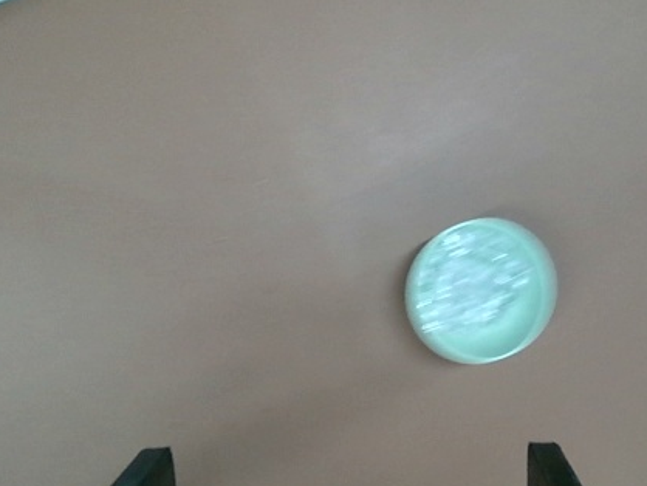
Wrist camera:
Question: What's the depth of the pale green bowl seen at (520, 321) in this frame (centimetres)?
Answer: 58.8 cm

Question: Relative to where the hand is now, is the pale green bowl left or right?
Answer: right

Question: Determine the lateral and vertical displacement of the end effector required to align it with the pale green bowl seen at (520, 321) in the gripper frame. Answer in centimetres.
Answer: right by 14.1 cm, then down by 7.1 cm

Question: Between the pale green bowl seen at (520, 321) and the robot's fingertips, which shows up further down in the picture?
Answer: the robot's fingertips

